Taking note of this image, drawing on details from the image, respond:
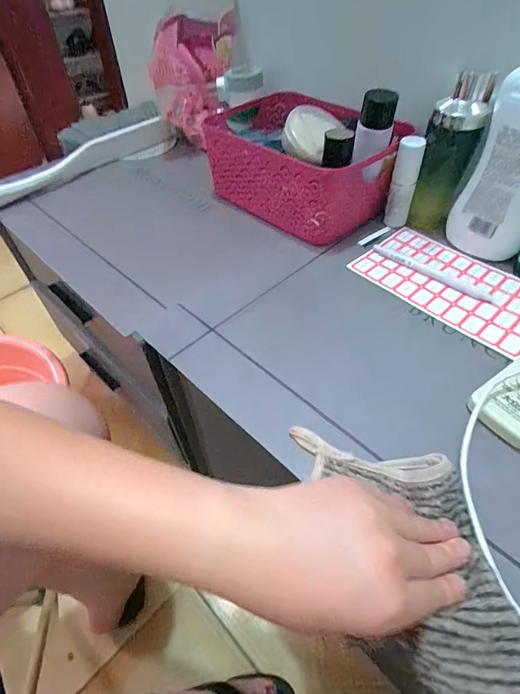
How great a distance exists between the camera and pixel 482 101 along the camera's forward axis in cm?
38.1

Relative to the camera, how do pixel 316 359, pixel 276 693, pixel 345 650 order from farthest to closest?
pixel 345 650 > pixel 276 693 > pixel 316 359

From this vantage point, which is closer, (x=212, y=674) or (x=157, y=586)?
(x=212, y=674)

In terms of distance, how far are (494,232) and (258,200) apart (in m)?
0.279

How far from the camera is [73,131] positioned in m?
0.604

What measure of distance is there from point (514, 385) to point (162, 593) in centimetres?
62.4

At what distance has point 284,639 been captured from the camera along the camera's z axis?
60.0 centimetres

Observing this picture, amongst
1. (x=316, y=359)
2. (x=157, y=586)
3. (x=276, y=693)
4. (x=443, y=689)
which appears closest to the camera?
(x=443, y=689)

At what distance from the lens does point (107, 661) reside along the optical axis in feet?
1.893

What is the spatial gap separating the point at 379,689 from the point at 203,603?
288 millimetres

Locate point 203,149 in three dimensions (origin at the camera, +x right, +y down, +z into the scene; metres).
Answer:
(-0.099, -0.346, 0.660)

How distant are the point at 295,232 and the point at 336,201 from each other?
0.245ft

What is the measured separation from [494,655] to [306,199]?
16.44 inches

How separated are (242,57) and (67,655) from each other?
3.110 feet

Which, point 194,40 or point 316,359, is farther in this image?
point 194,40

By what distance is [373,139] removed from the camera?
416 millimetres

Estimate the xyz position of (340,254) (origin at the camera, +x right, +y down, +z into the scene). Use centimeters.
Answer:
(9.8, -11.2, 45.6)

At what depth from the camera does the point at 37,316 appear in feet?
3.714

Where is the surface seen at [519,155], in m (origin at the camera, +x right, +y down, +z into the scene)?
(0.244, -0.180, 0.353)

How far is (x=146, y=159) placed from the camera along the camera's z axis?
0.651m

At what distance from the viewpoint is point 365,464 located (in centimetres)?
27.8

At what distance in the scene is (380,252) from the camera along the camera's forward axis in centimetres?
45.0

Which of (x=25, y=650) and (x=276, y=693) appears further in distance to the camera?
(x=25, y=650)
